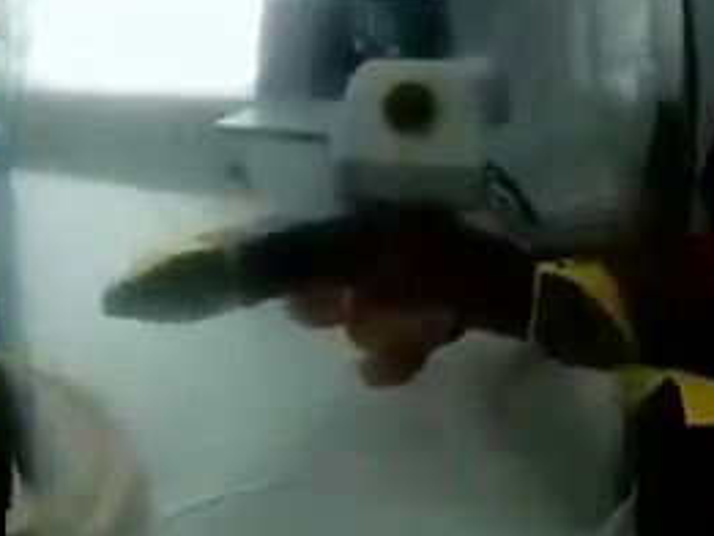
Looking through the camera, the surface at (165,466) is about 9.5 inches away.
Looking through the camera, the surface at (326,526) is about 8.5 inches away.
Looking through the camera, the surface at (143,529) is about 7.8 inches away.
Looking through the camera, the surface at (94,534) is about 7.4 inches away.
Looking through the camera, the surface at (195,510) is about 8.5 inches away.
